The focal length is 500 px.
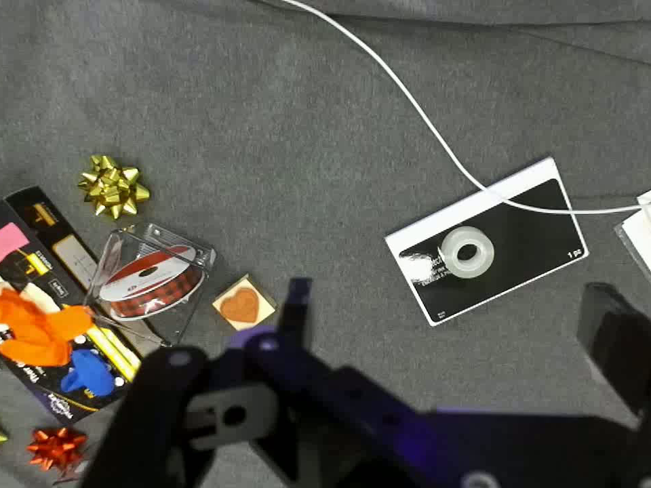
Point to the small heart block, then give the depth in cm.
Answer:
(245, 302), 56.2 cm

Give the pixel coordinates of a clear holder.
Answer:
(170, 236)

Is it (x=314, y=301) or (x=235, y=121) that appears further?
(x=314, y=301)

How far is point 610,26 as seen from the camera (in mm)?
466

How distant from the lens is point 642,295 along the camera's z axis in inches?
21.65

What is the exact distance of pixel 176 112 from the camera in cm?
52.3

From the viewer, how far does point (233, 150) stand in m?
0.532

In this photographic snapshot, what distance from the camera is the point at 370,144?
0.521 metres

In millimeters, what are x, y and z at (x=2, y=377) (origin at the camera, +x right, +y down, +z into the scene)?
(-385, 161, 625)

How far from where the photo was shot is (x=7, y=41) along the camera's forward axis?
0.510 meters

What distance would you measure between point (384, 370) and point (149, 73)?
16.50 inches

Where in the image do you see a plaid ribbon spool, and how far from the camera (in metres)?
(153, 287), 0.481 metres

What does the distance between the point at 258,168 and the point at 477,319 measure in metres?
0.305

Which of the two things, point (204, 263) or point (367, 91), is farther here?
point (204, 263)

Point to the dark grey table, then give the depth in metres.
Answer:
(307, 156), 0.529 metres

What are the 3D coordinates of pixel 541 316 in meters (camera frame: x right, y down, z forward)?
(0.254, 0.086, 0.568)

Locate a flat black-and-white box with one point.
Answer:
[524, 247]

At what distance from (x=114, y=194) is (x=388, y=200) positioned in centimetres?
28.5

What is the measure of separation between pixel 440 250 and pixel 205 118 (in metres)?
0.285

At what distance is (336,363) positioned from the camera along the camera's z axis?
0.606 m

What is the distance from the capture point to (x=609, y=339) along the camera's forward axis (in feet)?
0.455

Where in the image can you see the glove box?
[41,270]
